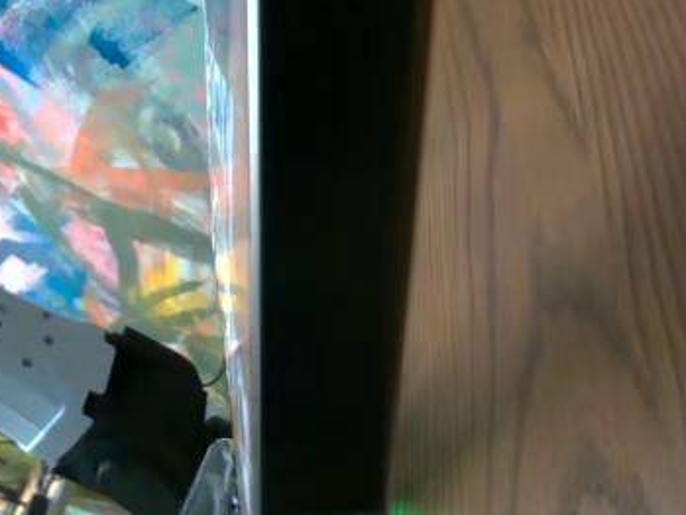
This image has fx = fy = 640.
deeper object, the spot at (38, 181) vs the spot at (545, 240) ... The spot at (38, 181).
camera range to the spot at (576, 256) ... 32 centimetres.
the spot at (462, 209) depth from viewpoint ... 42 centimetres.
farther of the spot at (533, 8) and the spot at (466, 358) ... The spot at (533, 8).
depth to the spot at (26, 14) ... 80 centimetres.
